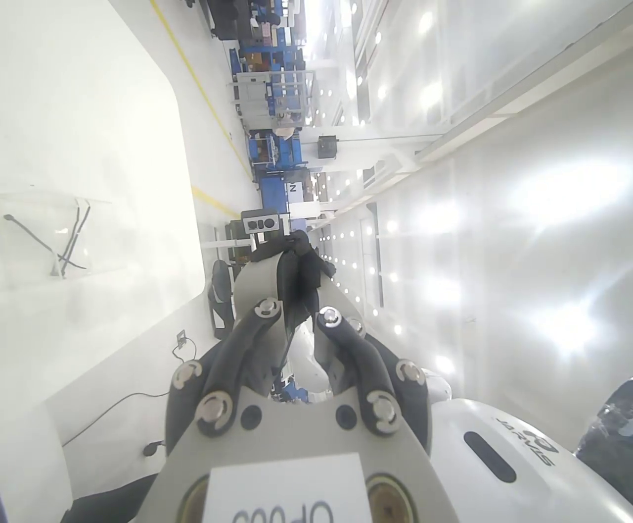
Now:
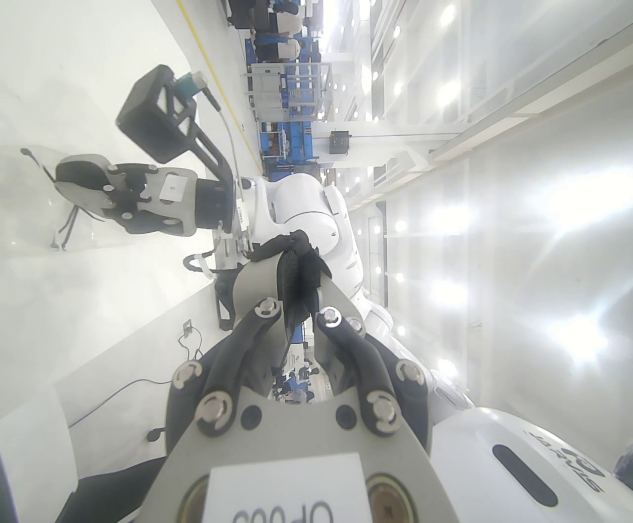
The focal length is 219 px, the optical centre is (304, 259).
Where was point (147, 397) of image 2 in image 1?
[142, 411]
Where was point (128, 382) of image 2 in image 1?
[124, 396]
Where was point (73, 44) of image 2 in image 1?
[58, 82]
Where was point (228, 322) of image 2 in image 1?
[223, 330]
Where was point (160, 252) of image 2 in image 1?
[148, 268]
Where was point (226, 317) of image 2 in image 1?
[221, 325]
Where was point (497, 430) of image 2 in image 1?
[468, 418]
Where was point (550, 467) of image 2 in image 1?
[512, 448]
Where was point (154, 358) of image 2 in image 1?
[149, 371]
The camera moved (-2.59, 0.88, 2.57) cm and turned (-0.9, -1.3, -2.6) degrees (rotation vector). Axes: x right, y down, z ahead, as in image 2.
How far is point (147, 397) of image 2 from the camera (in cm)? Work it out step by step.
In image 1: (142, 411)
Lens distortion: small
Corrected for the turn = (142, 411) rotated by (0.9, 1.3, 2.6) degrees = (145, 396)
Disparity in x = 145 - 147 = -2 px, too small to triangulate
Depth by eye: about 127.0 cm
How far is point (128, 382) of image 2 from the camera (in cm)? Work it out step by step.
In image 1: (124, 396)
Lens distortion: small
Corrected for the turn = (124, 396) rotated by (0.9, 1.3, 2.6) degrees = (128, 381)
Disparity in y = 381 - 382 = -1 px, too small to triangulate
Depth by eye: about 114.4 cm
